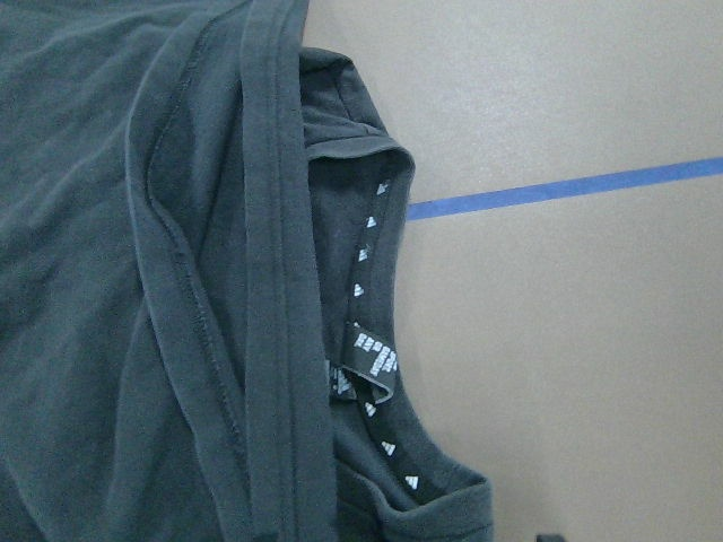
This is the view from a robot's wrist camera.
Q1. The spot at pixel x=325, y=431 or the spot at pixel x=115, y=265: which one is nearer the camera?
A: the spot at pixel x=115, y=265
B: the spot at pixel x=325, y=431
A1. B

Q2. Find the distance between the spot at pixel x=325, y=431 and the spot at pixel x=619, y=454.
A: 10 cm
B: 7 cm
C: 15 cm
A2. C

Q3. What depth would a depth sensor at the camera report for the spot at pixel x=594, y=506?
A: 5 cm
B: 24 cm
C: 11 cm
A3. B

Q4. The spot at pixel x=221, y=447 is how far from the camera?
A: 14 cm
B: 21 cm
C: 6 cm
D: 9 cm
A4. B

Q5. Based on this photo, what's the distance between the spot at pixel x=221, y=447 and the spot at pixel x=115, y=265?
A: 10 cm
B: 15 cm
A5. A

Q6. Are the camera and the spot at pixel x=93, y=486 separated by more than 10 cm?
A: No
B: Yes
A6. B

Q7. Report the depth value at the spot at pixel x=523, y=494.
A: 12 cm
B: 24 cm
A7. B

Q8. From the camera, how far is the spot at pixel x=619, y=454?
A: 11 cm
B: 16 cm
C: 25 cm
A8. C

